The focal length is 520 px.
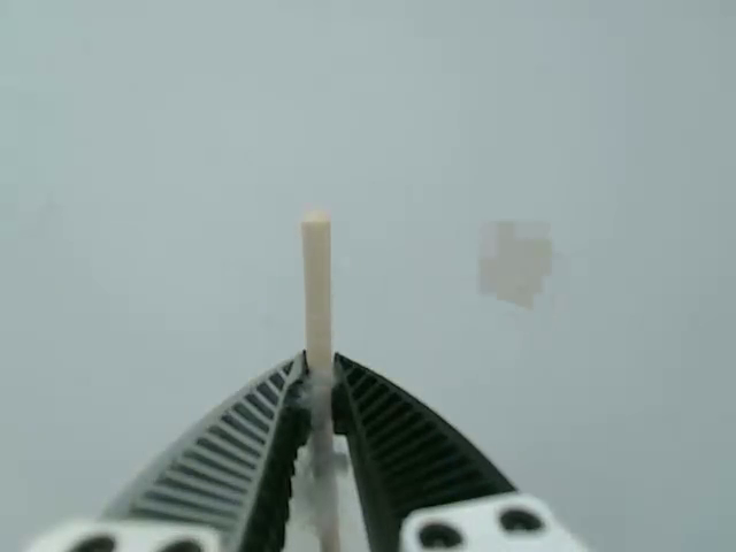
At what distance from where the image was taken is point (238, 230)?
13.14 inches

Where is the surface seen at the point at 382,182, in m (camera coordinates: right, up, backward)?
(0.016, 0.059, -0.343)

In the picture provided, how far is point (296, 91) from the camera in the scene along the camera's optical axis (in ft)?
1.040

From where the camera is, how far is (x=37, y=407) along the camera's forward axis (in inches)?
13.39

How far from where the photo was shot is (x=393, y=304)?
0.370 m

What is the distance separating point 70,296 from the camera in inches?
12.77

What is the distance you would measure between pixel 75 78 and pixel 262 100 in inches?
4.03

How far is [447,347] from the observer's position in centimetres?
38.7

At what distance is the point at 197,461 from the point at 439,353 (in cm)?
31.1

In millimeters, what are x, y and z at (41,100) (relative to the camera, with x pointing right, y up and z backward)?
(-175, 95, -291)

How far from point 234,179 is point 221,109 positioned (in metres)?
0.041

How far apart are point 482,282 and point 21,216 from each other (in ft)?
0.973

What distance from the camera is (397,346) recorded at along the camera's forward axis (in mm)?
380

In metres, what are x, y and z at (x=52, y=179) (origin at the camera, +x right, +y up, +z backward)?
(-0.177, 0.053, -0.304)

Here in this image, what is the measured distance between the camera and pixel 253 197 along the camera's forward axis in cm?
33.0

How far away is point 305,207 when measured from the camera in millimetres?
338

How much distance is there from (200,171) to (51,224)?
92 millimetres

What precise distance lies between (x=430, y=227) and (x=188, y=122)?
0.168 m
